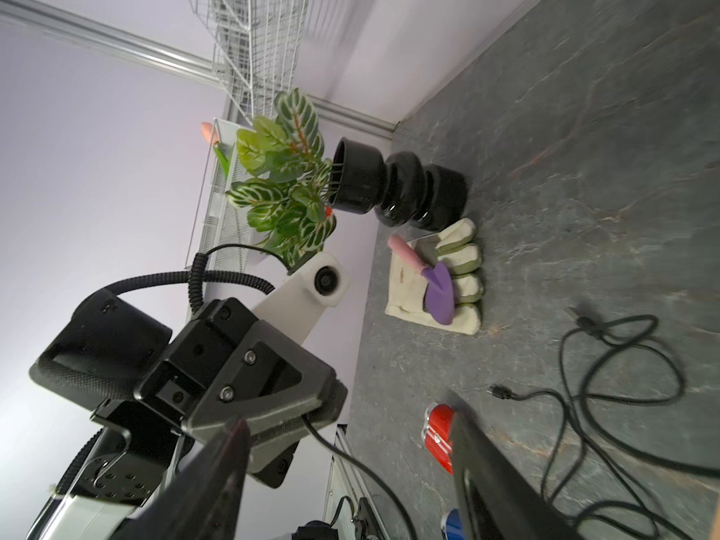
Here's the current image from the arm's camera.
Q1. Is the camera more than 900 mm away from the spot at (325, 212)? (yes/no)
A1. no

Q2. How far does the spot at (78, 508) lie from the point of view of this shot? Tell me briefly.
A2. Looking through the camera, the spot at (78, 508) is about 206 mm away.

Q3. How far is the spot at (621, 210) from where the picture was taken? Tell me briefly.
A3. The estimated depth of the spot at (621, 210) from the camera is 244 mm.

Q4. What depth does the camera see the spot at (518, 362) at? Tell me briefly.
A4. From the viewpoint of this photo, the spot at (518, 362) is 312 mm away.

